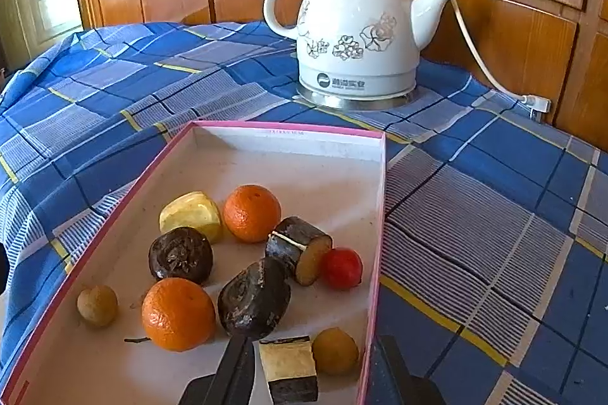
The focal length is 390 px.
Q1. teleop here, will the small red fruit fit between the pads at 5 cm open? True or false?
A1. true

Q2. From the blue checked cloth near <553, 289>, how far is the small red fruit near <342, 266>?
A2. Looks like 16.2 cm.

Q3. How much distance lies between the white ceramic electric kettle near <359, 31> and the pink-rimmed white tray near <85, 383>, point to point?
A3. 39.8 cm or so.

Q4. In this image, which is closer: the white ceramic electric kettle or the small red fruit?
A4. The small red fruit sits closer.

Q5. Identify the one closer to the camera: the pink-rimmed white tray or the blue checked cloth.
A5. The pink-rimmed white tray, by the look of it.

